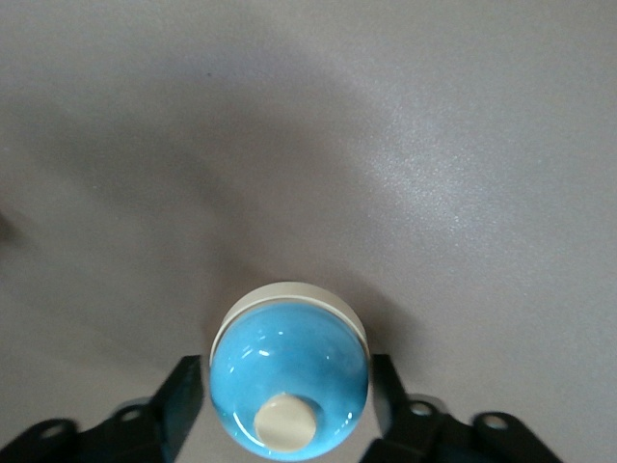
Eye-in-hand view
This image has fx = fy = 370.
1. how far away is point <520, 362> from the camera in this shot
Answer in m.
Around 0.154 m.
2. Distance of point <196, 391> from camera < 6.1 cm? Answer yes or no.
No.
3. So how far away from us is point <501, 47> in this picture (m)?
Around 0.126 m.
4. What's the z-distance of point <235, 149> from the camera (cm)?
Around 13.5 cm.
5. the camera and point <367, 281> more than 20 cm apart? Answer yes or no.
No.
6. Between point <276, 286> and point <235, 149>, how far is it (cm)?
Around 5.4 cm.
